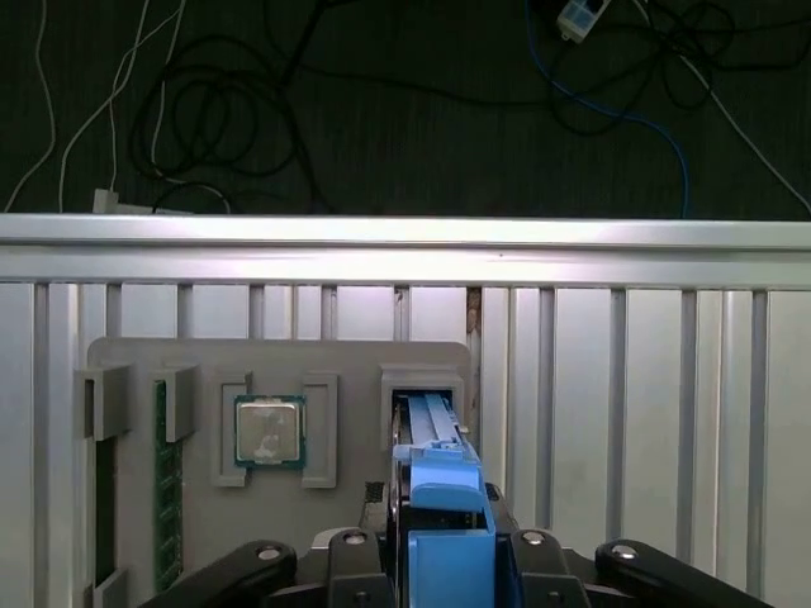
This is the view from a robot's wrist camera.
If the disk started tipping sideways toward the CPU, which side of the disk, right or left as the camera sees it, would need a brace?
left
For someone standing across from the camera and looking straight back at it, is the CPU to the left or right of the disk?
right
